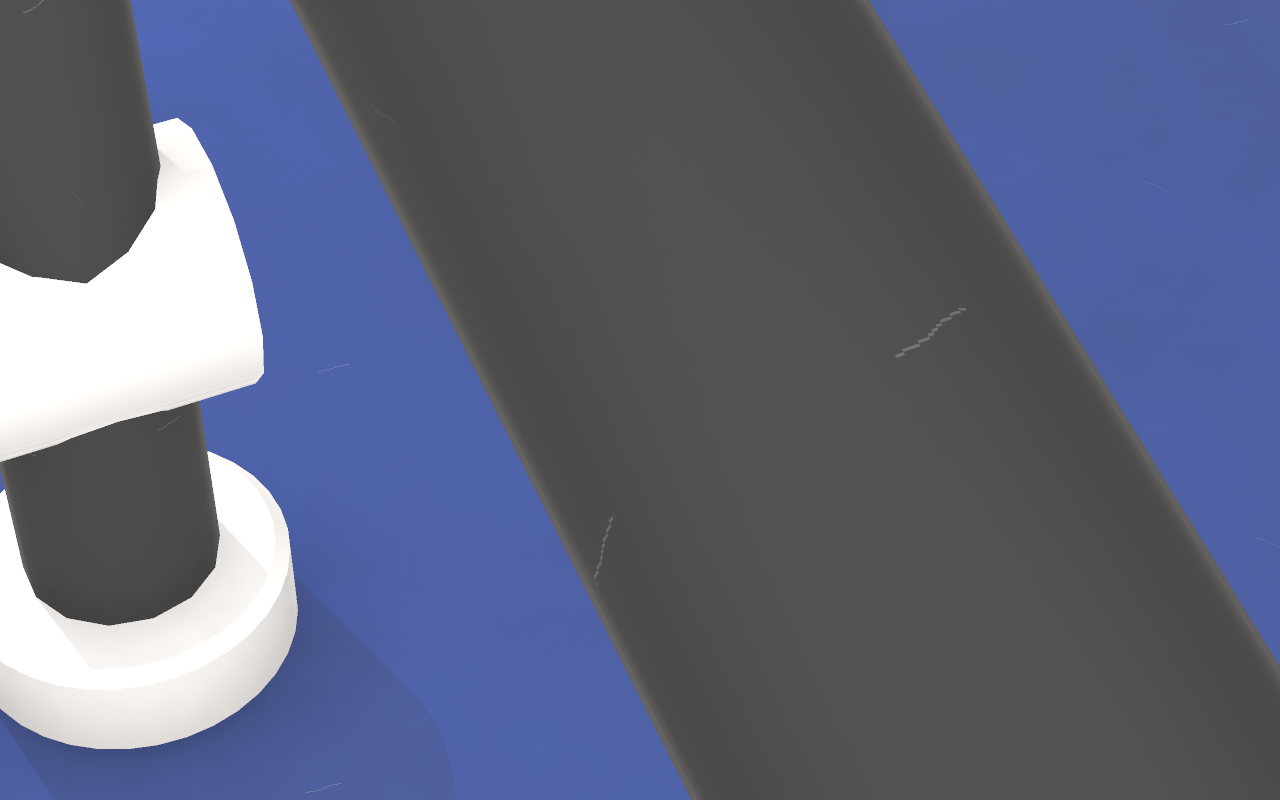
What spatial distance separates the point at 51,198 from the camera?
634mm

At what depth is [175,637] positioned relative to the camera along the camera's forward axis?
734 mm

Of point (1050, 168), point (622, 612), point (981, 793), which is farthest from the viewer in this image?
point (1050, 168)

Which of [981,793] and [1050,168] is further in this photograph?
[1050,168]

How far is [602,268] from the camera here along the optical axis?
0.25m

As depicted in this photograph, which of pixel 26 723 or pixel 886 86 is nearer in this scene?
pixel 886 86

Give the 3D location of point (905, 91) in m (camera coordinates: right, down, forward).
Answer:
(0.027, -0.031, 0.266)

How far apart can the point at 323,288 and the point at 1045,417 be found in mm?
662

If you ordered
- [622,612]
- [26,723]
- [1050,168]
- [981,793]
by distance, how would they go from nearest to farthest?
[981,793], [622,612], [26,723], [1050,168]

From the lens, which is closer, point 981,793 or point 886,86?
point 981,793

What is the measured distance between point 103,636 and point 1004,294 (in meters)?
0.52

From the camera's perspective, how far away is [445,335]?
0.87 m

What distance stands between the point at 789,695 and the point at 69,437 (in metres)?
0.47

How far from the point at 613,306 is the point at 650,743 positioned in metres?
0.51

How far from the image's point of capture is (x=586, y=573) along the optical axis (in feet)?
0.86

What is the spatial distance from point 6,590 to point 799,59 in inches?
20.97

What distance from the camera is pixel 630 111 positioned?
0.838ft

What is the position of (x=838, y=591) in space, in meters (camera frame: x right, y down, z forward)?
(0.018, 0.017, 0.235)

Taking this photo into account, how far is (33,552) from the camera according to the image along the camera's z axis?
72.8cm

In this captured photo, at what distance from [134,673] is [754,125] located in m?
0.51

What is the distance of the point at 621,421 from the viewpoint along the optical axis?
250 millimetres

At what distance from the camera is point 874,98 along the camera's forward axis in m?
0.26

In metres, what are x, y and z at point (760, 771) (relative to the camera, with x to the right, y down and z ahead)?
(0.011, 0.034, 0.239)
